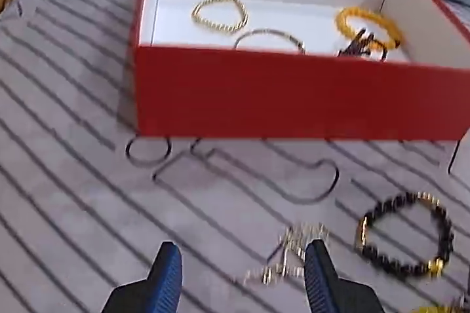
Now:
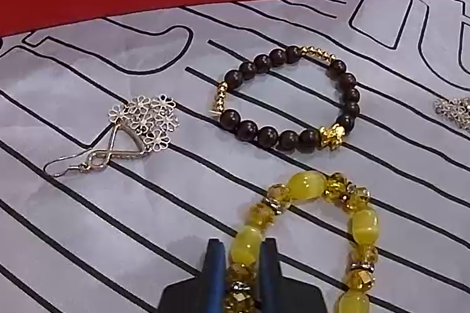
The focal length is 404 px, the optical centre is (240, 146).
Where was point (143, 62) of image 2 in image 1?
[302, 192]
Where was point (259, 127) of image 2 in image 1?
[389, 260]
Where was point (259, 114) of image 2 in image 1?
[388, 248]
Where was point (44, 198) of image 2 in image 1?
[233, 301]
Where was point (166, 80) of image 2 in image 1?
[321, 211]
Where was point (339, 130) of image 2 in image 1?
[440, 264]
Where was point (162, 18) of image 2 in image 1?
[312, 149]
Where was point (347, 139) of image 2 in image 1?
[444, 270]
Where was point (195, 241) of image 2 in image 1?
out of view
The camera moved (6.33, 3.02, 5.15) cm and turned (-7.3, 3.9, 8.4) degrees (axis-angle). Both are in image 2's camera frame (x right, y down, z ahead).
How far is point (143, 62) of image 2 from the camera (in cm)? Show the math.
Same point in image 1: (302, 192)
Lens distortion: small
With the camera's turn undone = (302, 192) rotated by (7.3, -3.9, -8.4) degrees = (276, 133)
Shift in x = 276 - 143 = 133 px
Pixels from centre = 276 - 240 = 36 px
Depth = (focal length * move right - pixels from centre * move ahead) / shift = (404 * 6.33 - 36 * 5.15) / 133 = (2557.32 - 185.4) / 133 = 2371.92 / 133 = 17.8 cm
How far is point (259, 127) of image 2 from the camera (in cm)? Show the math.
Same point in image 1: (389, 260)
Lens distortion: too large to triangulate
Depth: about 15.9 cm
